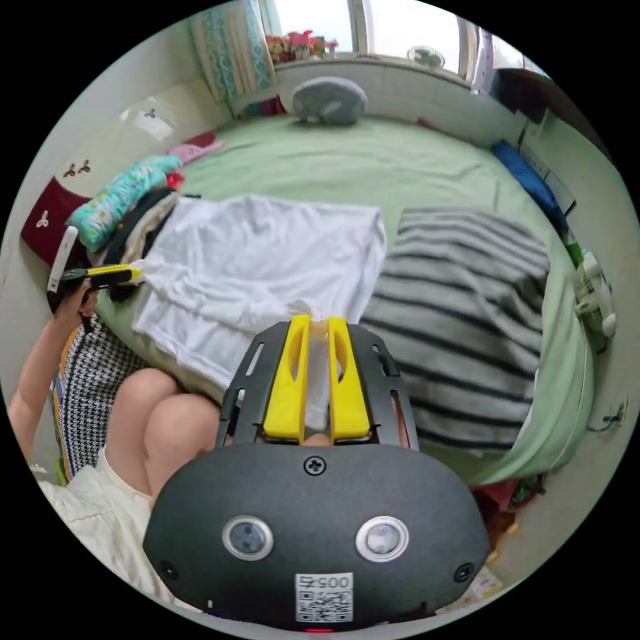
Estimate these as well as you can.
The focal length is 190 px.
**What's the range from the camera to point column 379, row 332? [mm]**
208

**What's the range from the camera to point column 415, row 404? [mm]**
187

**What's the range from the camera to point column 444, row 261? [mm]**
210

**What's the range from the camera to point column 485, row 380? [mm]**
166

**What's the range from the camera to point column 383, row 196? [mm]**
375

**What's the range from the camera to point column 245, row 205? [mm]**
418

